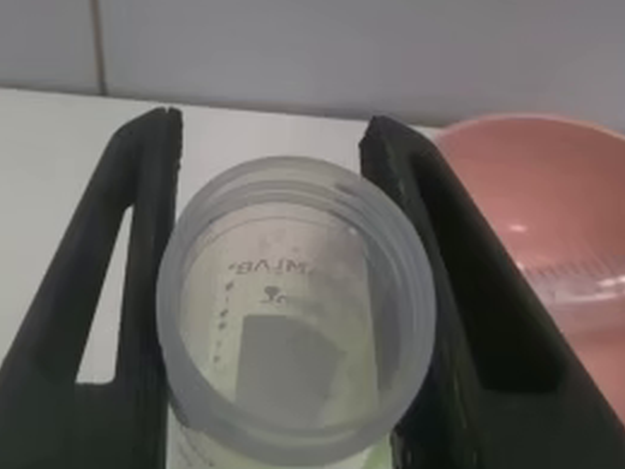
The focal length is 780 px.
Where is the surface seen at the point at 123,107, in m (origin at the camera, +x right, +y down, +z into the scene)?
(-0.108, -0.072, 0.431)

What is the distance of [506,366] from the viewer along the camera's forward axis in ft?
0.286

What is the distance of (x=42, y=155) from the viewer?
1.326ft

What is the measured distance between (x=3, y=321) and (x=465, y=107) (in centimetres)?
26.7

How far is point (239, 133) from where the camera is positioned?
1.417 ft

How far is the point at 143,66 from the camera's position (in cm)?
41.7

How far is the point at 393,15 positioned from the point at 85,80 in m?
0.172

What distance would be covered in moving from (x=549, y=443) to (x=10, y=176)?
369 millimetres

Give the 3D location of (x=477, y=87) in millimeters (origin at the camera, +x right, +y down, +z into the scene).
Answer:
(87, -79, 431)

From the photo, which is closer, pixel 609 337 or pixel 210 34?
pixel 609 337

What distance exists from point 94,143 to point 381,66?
16.0cm

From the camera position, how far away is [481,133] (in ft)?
1.184

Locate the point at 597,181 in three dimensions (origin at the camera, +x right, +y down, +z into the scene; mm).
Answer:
(127, -25, 371)

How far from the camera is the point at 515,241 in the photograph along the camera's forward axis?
384mm

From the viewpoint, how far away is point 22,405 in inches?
2.87

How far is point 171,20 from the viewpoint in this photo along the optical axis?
1.285 feet

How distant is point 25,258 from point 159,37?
5.30 inches

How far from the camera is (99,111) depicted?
42.8 cm

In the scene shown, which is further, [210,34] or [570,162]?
[210,34]
